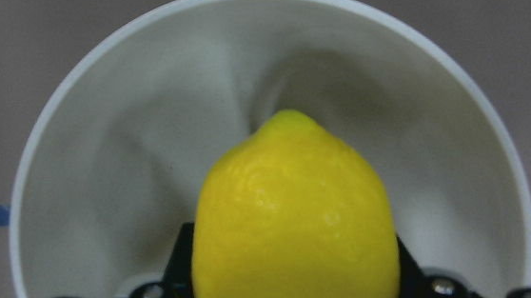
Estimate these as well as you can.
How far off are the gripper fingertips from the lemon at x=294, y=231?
2.0 inches
